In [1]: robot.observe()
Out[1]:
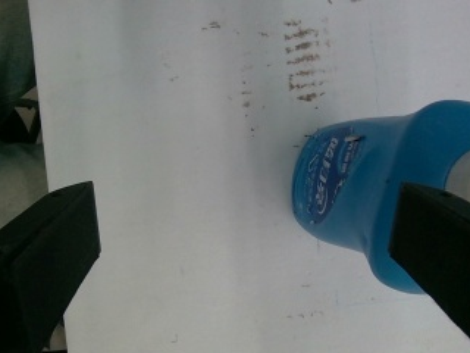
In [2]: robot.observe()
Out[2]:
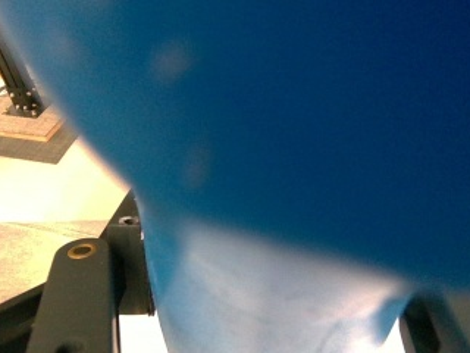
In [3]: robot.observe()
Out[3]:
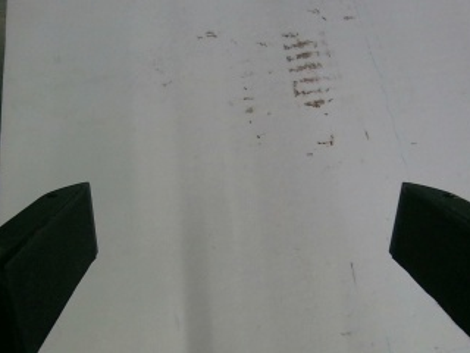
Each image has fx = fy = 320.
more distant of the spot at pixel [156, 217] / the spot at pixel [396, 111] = the spot at pixel [396, 111]
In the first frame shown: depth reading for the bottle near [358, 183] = 17 centimeters
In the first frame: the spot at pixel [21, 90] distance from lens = 45 centimeters
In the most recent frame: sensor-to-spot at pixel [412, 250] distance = 9 centimeters
